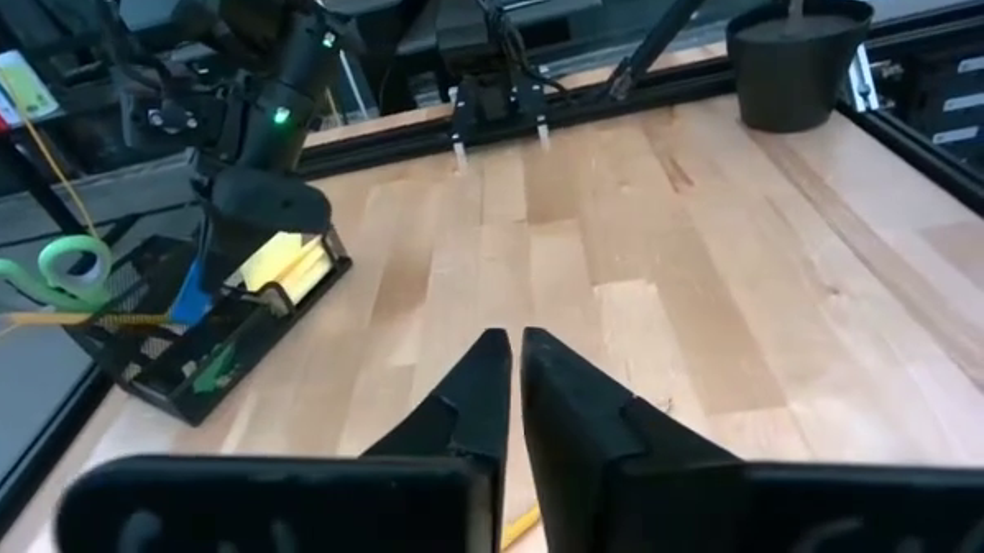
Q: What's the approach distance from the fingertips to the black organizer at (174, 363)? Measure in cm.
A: 28.8 centimeters
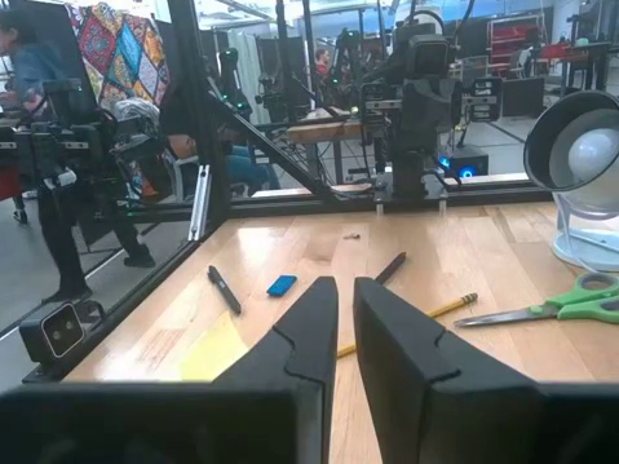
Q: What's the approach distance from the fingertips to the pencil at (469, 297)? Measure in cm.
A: 29.0 centimeters
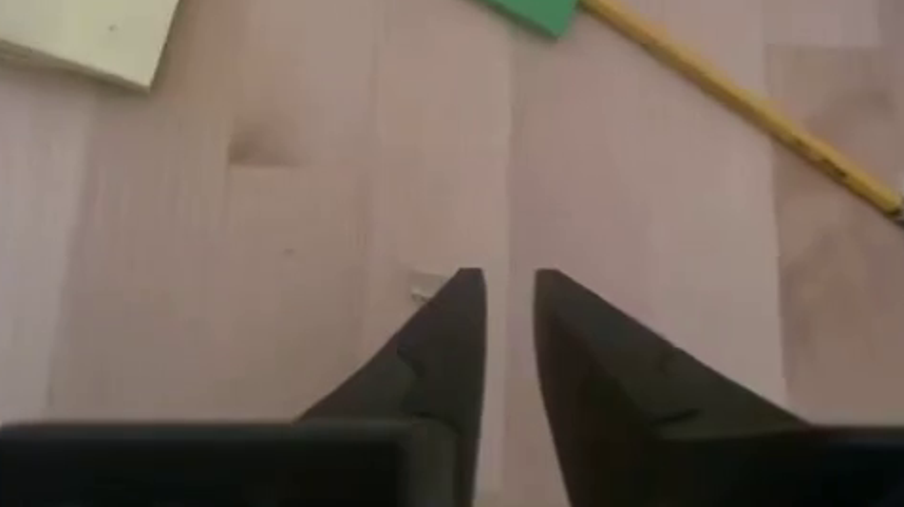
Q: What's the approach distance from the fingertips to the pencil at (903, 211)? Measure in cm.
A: 9.8 centimeters
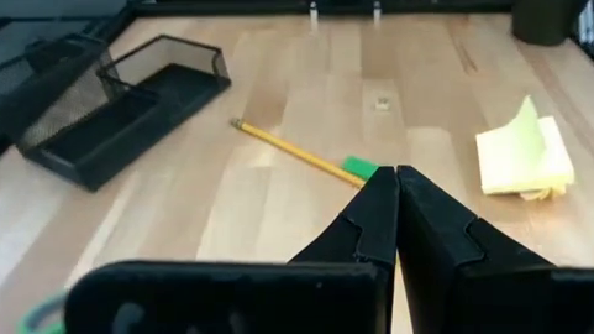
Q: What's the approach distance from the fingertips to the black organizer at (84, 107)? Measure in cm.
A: 30.2 centimeters
